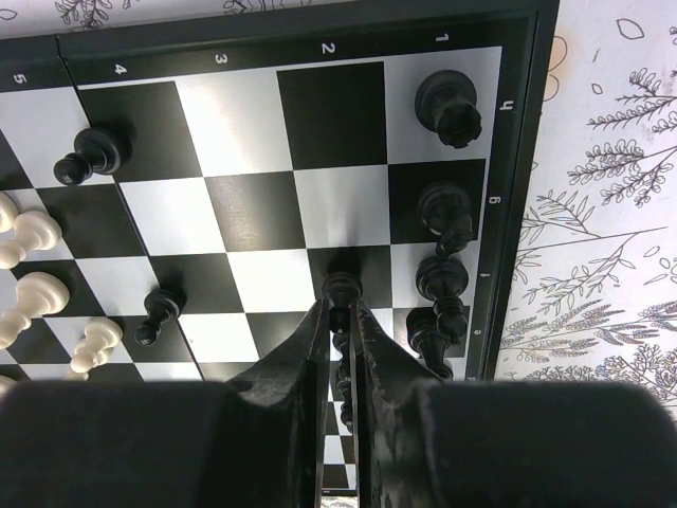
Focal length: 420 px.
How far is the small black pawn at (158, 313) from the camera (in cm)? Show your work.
Real span ≈ 2.3 cm
Opposite edges: (143, 344), (170, 291)
Span in the image = √((170 - 143)² + (344 - 291)²) = 59 px
Distance from the camera = focal length × real span / span in the image = 420 × 2.3 / 59 = 16.4 cm
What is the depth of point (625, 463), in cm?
3.0
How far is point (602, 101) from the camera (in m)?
0.136
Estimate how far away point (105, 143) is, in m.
0.131
